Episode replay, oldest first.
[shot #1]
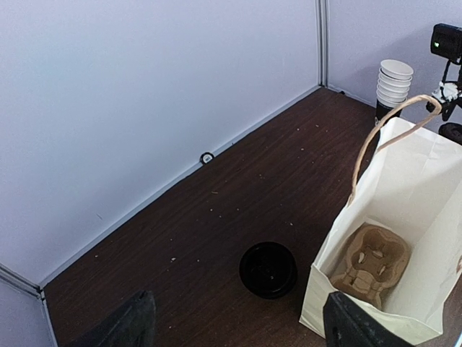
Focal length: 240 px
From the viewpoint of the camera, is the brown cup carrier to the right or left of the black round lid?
right

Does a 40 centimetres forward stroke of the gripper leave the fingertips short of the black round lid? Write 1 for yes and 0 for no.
0

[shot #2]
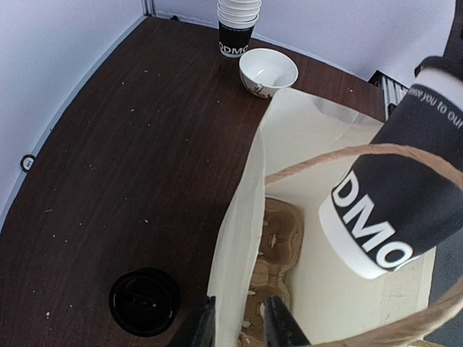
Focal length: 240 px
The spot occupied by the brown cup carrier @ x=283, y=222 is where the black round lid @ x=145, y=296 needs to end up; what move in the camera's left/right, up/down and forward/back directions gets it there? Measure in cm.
19 right, 9 up, 7 forward

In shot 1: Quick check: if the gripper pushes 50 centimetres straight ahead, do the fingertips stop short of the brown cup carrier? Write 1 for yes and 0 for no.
0

